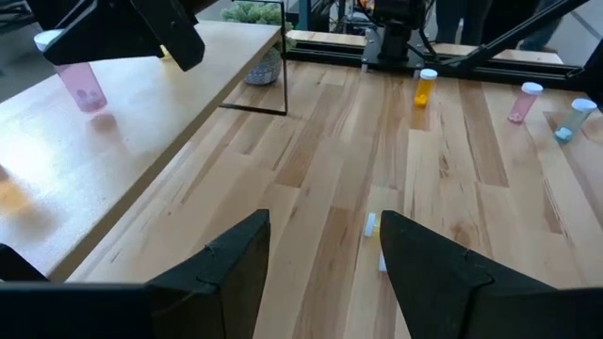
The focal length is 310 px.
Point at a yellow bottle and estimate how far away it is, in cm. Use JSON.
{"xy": [428, 75], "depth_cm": 50.2}
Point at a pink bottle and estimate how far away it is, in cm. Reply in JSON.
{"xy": [532, 88], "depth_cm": 46.7}
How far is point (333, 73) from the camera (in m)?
0.640
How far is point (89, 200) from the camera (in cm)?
19.7
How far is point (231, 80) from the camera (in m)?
0.315
